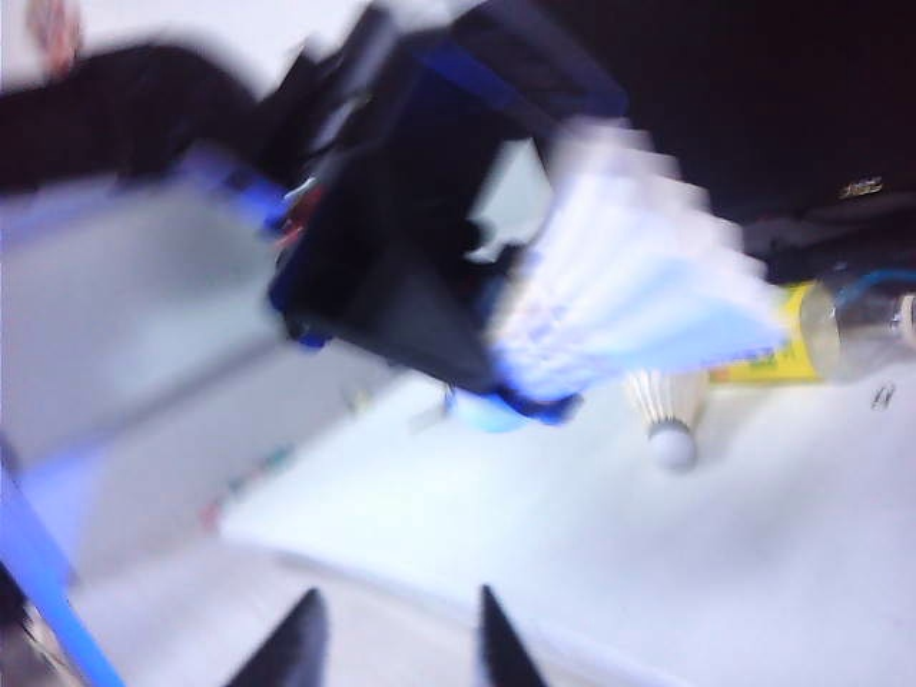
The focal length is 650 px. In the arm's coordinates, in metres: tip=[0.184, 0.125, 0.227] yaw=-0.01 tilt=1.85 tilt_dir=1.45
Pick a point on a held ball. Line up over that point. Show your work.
Held ball: pixel (630, 315)
Spot straight below the gripper: below the picture
Gap right in the picture ~ 0.052 m
Gap up in the picture ~ 0.059 m
Picture right, in the arm's axes = (cos(yaw), sin(yaw)) = (cos(-0.01), sin(-0.01)) = (1.000, -0.010)
Picture up, in the arm's axes = (-sin(yaw), cos(yaw)) = (0.010, 1.000)
Move = gap right * picture right + gap up * picture up = 0.052 * (1.000, -0.010) + 0.059 * (0.010, 1.000) = (0.053, 0.058) m
Goal = tip + move = (0.184, 0.125) + (0.053, 0.058) = (0.237, 0.183) m
Distance to move = sqrt(0.053**2 + 0.058**2) = 0.079 m
Lined up already (within 0.02 m)? 0.079 >= 0.02, so no
